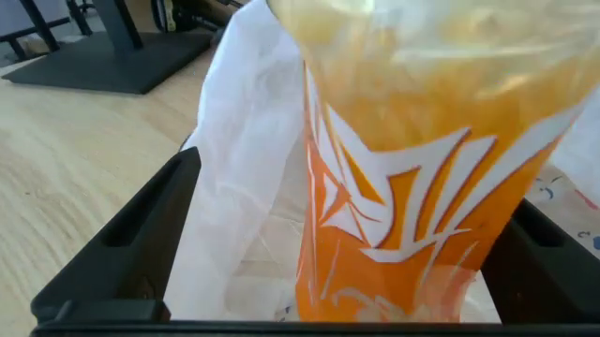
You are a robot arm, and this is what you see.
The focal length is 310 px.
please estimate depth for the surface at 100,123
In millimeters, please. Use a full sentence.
Relative to the camera, the surface at 100,123 sits at a depth of 311 mm.
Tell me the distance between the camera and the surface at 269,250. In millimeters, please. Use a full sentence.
Seen from the camera, the surface at 269,250 lies at a depth of 179 mm.
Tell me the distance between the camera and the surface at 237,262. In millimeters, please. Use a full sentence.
From the lens, the surface at 237,262 is about 171 mm away.
